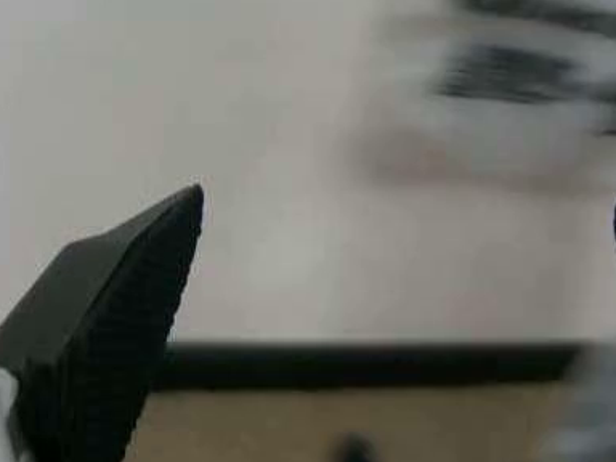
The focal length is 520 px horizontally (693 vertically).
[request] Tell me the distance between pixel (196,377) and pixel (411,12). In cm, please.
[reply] distance from pixel (196,377) to pixel (411,12) is roughly 33.8 centimetres
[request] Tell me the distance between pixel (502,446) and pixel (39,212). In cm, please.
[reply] distance from pixel (502,446) to pixel (39,212) is roughly 47.9 centimetres
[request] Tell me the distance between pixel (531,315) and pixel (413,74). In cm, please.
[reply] distance from pixel (531,315) to pixel (413,74) is roughly 29.1 centimetres
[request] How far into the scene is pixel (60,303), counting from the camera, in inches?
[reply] Pixel (60,303) has a depth from the camera of 3.4 inches.
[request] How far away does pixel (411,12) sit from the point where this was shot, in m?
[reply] Seen from the camera, pixel (411,12) lies at a depth of 0.352 metres.
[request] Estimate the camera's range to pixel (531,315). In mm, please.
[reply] In camera coordinates, pixel (531,315) has a depth of 554 millimetres.
